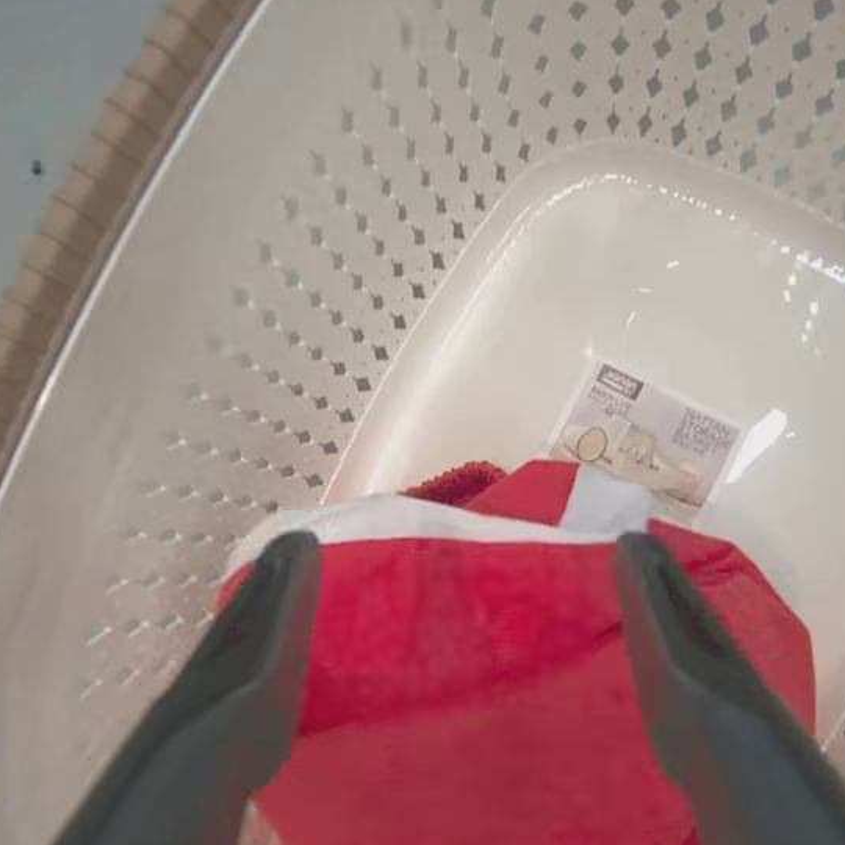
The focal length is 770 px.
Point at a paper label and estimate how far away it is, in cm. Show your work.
Pixel: (648, 435)
Edges: (570, 406), (716, 473)
Size in the image = sqrt((716 - 570)^2 + (473 - 406)^2) = 161 px
Real size ≈ 5.7 cm
Distance = focal length * real size / size in the image = 770 * 5.7 / 161 = 27.3 cm
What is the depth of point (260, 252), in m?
0.195
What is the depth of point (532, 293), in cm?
27.5
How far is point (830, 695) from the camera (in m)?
0.242
